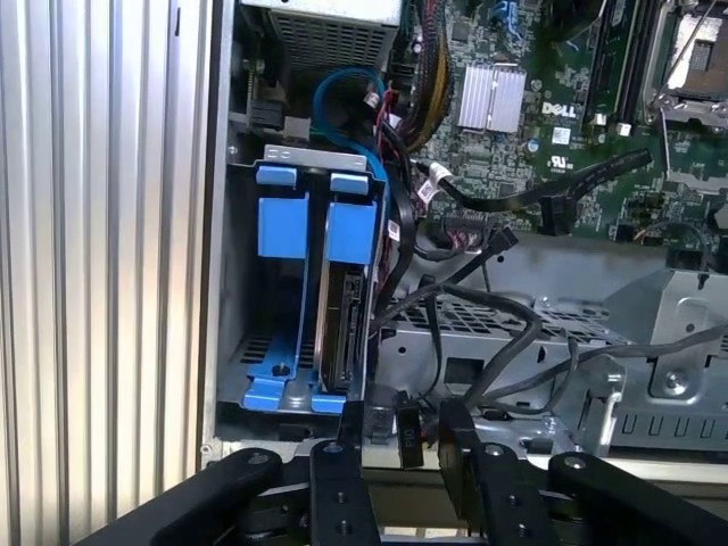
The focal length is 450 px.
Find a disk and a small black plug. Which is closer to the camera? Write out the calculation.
Disk: at (345, 307), depth ≈ 21.3 cm
Small black plug: at (411, 439), depth ≈ 16.5 cm
Comparison: 16.5 < 21.3
Closer to the camera: small black plug
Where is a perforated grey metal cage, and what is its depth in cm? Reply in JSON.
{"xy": [496, 325], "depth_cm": 30.5}
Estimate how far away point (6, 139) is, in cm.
32.2
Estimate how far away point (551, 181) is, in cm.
33.2
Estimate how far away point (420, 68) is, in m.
0.25
